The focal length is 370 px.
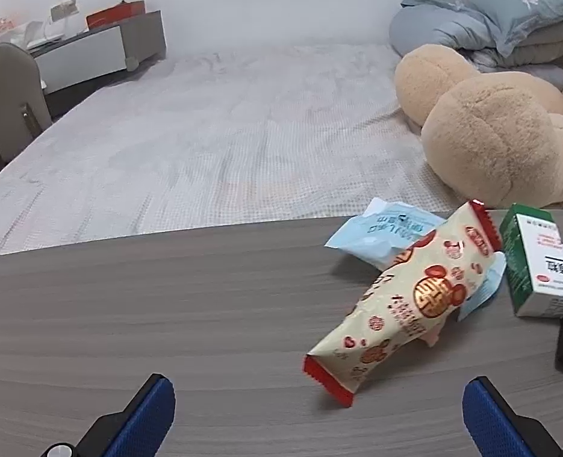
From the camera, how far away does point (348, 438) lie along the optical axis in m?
0.16

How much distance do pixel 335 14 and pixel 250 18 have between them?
378 millimetres

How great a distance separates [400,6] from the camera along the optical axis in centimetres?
140.6

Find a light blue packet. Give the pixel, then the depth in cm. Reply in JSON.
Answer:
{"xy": [383, 232], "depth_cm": 23.0}

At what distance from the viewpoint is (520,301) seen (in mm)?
197

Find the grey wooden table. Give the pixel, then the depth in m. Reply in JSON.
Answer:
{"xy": [139, 331], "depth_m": 0.226}

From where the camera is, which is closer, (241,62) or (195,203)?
(195,203)

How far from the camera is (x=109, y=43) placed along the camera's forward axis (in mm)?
1179

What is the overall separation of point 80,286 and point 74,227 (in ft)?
0.99

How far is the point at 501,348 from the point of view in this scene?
0.18 m

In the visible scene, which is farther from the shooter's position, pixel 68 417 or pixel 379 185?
pixel 379 185

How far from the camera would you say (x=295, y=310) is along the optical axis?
0.747 ft

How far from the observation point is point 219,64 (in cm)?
131.7

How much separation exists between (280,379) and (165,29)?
1785mm

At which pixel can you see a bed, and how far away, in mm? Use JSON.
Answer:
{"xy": [229, 144], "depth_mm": 677}

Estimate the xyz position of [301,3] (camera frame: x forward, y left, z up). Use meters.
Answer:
(1.447, -0.063, 1.023)

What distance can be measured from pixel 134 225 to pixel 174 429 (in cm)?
37.8

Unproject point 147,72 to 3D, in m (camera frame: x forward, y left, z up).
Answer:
(1.388, 0.567, 0.663)

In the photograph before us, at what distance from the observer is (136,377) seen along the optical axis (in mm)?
197

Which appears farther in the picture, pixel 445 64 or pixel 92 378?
pixel 445 64
